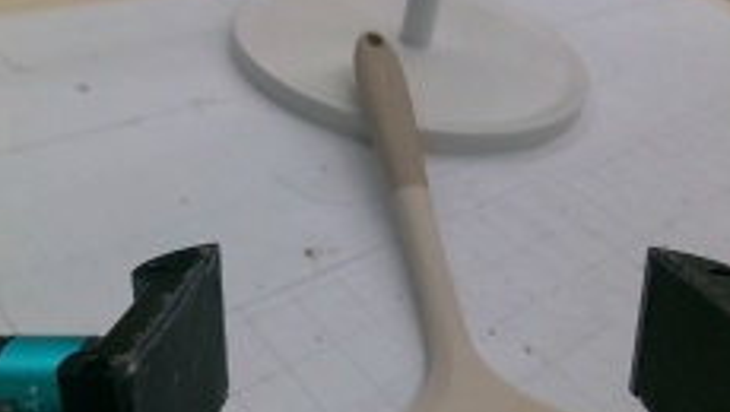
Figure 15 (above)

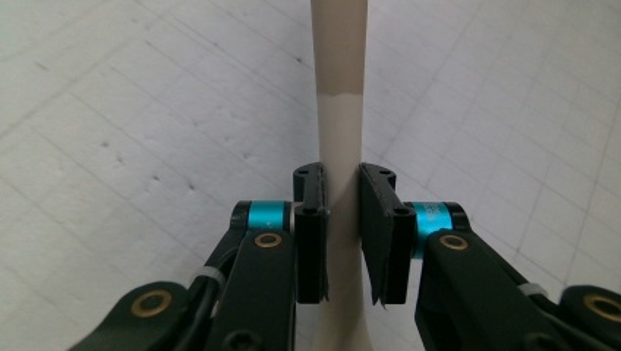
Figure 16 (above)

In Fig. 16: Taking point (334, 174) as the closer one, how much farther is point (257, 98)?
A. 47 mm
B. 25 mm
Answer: A.
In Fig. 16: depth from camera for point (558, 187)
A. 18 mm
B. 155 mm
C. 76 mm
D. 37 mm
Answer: B.
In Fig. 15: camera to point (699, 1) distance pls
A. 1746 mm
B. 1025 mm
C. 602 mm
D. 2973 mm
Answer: C.
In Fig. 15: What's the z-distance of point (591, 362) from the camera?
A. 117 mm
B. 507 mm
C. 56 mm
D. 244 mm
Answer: D.
